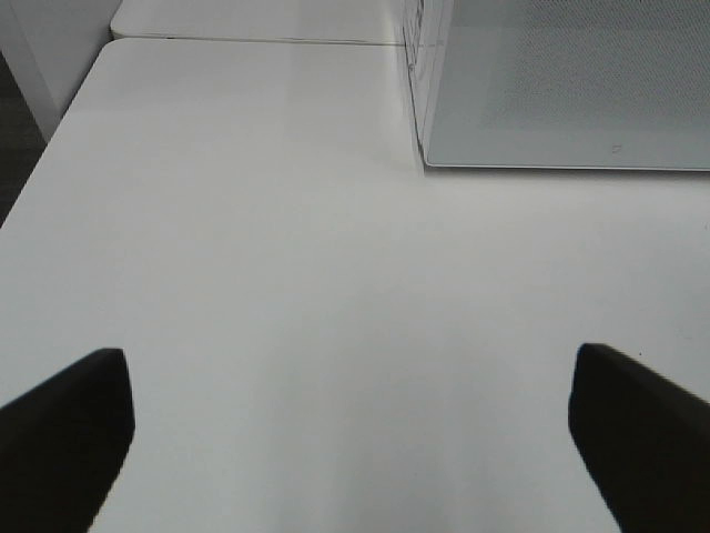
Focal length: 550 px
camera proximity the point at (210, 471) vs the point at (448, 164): The point at (210, 471)
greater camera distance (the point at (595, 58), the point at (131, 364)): The point at (595, 58)
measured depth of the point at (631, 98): 47.4 centimeters
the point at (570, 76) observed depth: 45.7 centimeters
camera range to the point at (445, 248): 47.1 centimeters
